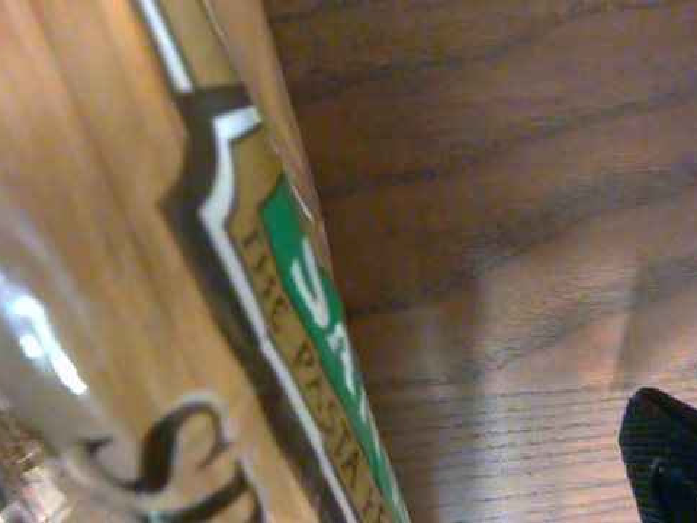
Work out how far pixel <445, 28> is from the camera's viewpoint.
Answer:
79mm
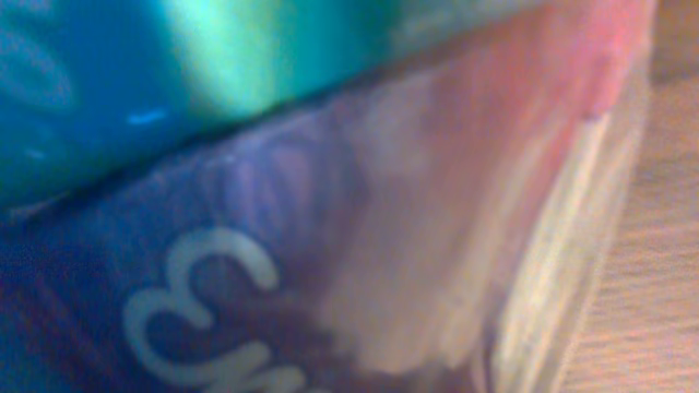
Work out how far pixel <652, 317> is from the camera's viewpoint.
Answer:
106mm
